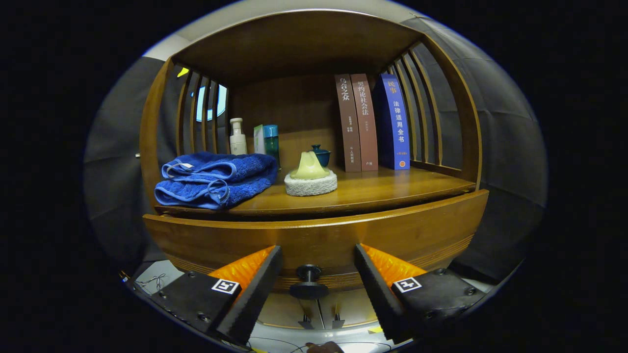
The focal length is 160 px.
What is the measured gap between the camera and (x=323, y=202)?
0.568 ft

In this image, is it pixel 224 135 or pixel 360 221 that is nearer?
pixel 360 221

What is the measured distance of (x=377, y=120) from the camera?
1.188ft

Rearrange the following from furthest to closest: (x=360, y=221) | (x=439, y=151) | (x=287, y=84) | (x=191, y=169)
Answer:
(x=287, y=84), (x=439, y=151), (x=191, y=169), (x=360, y=221)

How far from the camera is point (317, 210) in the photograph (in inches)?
6.29

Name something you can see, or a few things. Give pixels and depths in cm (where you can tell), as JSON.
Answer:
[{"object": "worktop", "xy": [392, 189], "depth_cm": 19.4}, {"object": "glossy curved wooden drawer", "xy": [314, 235], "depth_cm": 12.7}, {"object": "round dark drawer knob", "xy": [308, 283]}]

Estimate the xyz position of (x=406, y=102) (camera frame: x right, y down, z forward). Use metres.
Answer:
(0.230, -0.238, 0.315)

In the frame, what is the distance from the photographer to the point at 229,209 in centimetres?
16.2

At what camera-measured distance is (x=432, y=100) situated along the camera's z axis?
0.699 feet

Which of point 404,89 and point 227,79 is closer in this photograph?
point 404,89

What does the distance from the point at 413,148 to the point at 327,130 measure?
10.38 inches

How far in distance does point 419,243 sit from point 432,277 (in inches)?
3.43

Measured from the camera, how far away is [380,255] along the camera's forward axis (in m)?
0.106

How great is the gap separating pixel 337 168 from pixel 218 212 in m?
0.300

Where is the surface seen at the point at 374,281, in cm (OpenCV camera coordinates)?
(3.6, 7.1, 7.8)

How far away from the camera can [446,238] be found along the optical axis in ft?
0.434

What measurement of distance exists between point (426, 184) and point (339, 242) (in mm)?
167

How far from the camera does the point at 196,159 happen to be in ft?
0.759
